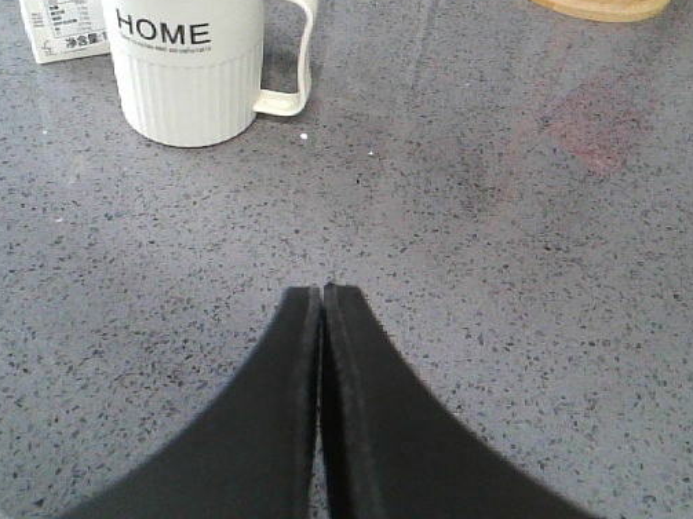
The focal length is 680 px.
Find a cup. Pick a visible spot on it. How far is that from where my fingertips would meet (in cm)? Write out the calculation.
Where the fingertips would meet: pixel (336, 358), depth ≈ 11.7 cm
Cup: pixel (200, 24), depth ≈ 30.9 cm
Ahead = object depth − fingertip depth = 30.9 − 11.7 = 19.2 cm
Right of the fingertips ≈ -5.7 cm
Down from the fingertips ≈ -10.0 cm
Total distance = √(ahead² + right² + down²) = √(19.2² + (-5.7)² + (-10.0)²) = 22.4 cm
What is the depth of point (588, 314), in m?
0.305
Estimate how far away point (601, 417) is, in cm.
26.9
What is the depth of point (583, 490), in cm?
24.7
